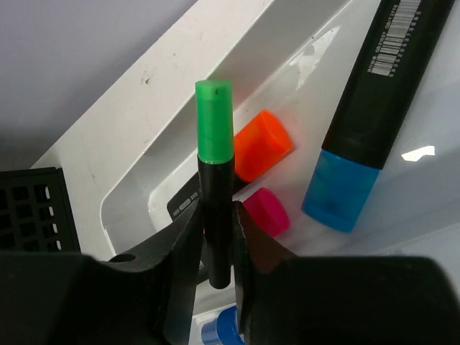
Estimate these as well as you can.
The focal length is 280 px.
> How wide should I open the fingers to get around the green-capped marker at (x=214, y=109)?
1. 2.9 centimetres 2. 1.4 centimetres
2
> What depth would a depth sensor at the camera report for the green-capped marker at (x=214, y=109)?
1. 22.7 centimetres 2. 102.7 centimetres 3. 10.7 centimetres 4. 48.3 centimetres
3
